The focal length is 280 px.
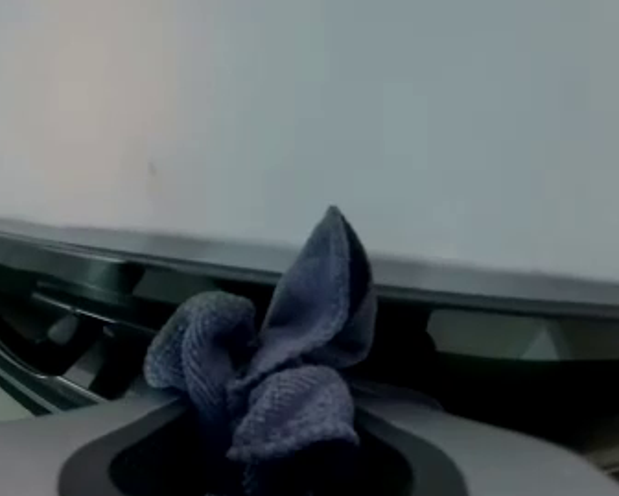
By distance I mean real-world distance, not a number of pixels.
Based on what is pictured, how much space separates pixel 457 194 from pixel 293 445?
0.291 ft

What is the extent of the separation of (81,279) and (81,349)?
0.04 meters

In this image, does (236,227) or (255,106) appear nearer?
(255,106)

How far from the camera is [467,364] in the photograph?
0.11 metres

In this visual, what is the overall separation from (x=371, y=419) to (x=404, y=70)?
0.10m

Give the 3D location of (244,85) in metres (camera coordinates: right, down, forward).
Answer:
(-0.018, -0.048, 0.074)

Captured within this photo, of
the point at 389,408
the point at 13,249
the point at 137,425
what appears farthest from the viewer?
the point at 13,249

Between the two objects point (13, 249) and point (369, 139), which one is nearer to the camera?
point (369, 139)

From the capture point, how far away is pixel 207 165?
8.8 cm

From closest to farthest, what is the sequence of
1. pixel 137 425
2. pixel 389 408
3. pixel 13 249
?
1. pixel 137 425
2. pixel 389 408
3. pixel 13 249

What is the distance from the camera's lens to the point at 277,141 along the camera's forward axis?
82 millimetres

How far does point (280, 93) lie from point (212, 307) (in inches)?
2.73

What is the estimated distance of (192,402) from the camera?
0.08 m

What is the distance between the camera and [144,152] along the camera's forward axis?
0.288ft

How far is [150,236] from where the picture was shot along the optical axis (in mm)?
106

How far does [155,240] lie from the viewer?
103 mm

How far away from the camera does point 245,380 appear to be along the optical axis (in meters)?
0.08

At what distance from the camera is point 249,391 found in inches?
3.23

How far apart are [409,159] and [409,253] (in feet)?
0.10

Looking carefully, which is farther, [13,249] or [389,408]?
[13,249]

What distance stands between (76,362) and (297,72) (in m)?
0.17

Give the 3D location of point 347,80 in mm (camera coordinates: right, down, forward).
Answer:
(11, -45, 70)

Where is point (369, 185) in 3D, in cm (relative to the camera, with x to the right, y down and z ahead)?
(1.9, -1.9, 8.5)
